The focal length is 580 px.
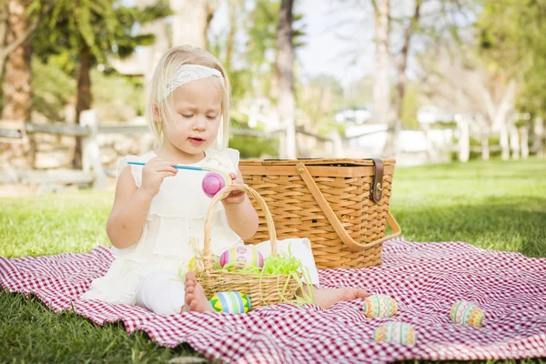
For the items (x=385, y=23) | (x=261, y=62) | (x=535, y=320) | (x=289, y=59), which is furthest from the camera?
(x=261, y=62)

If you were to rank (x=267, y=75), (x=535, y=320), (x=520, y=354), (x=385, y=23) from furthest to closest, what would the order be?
(x=267, y=75), (x=385, y=23), (x=535, y=320), (x=520, y=354)

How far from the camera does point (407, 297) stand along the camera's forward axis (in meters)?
2.40

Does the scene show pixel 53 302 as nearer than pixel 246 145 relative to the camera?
Yes

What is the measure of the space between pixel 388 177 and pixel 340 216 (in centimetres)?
47

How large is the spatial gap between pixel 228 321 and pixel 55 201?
4.80 m

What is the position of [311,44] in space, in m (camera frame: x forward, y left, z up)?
(20.06, -1.34, 4.77)

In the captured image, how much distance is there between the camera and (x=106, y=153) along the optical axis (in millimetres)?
12922

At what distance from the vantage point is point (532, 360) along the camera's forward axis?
1.67m

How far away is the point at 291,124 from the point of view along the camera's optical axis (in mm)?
10609

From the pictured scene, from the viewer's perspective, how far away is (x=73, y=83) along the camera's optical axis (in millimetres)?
20656

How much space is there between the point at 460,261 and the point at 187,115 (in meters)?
1.62

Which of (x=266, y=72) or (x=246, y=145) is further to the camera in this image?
(x=266, y=72)

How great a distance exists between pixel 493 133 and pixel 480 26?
212 inches

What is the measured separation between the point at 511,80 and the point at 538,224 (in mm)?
22730

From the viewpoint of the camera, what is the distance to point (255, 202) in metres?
3.13

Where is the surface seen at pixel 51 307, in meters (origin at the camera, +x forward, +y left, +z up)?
(2.18, 0.83, -0.47)

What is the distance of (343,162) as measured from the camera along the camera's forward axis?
9.52 feet

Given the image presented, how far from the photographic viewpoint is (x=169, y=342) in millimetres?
1712

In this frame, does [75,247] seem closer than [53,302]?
No

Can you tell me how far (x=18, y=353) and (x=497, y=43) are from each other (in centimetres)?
2463

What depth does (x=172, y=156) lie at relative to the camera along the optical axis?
2.46 metres

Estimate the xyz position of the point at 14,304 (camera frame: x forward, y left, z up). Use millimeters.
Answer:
(2213, 987, -467)
